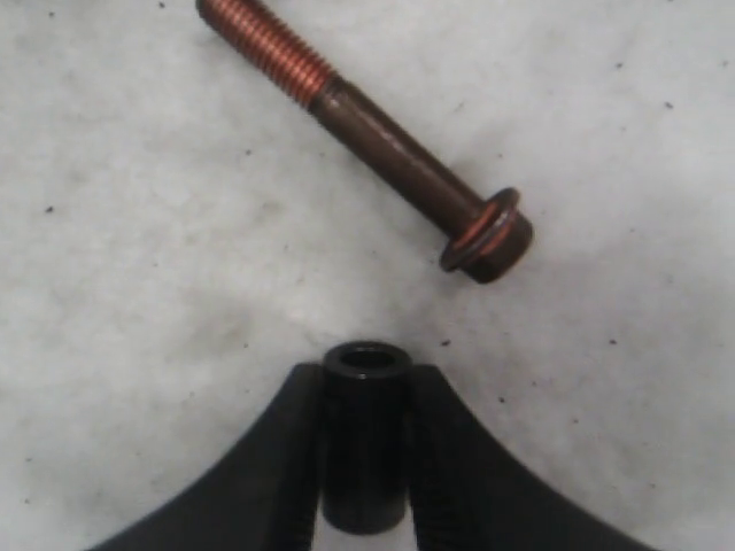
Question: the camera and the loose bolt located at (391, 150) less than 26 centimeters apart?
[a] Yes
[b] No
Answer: a

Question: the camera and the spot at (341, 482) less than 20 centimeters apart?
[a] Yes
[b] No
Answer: a

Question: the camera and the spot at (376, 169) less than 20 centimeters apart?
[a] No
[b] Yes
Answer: b

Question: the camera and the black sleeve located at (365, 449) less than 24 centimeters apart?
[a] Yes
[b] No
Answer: a

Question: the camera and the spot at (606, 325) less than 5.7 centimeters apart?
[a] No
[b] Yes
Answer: a

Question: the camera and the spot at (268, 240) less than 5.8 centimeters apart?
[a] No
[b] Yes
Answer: a

